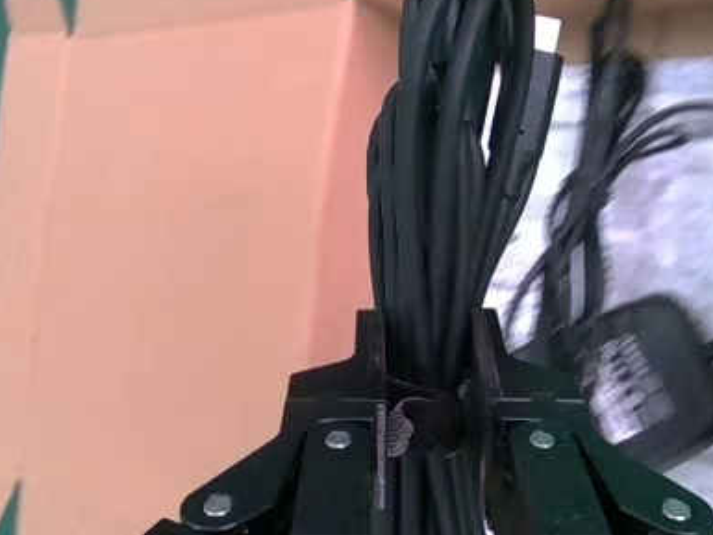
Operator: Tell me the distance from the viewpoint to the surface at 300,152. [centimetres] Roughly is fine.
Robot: 31
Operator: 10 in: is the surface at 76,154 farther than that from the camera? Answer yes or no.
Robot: yes
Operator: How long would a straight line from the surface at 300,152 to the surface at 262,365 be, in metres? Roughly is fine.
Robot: 0.08
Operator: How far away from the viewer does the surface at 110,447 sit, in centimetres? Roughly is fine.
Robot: 37
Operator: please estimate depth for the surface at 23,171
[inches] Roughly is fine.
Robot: 17
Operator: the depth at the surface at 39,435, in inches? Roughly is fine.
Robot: 16
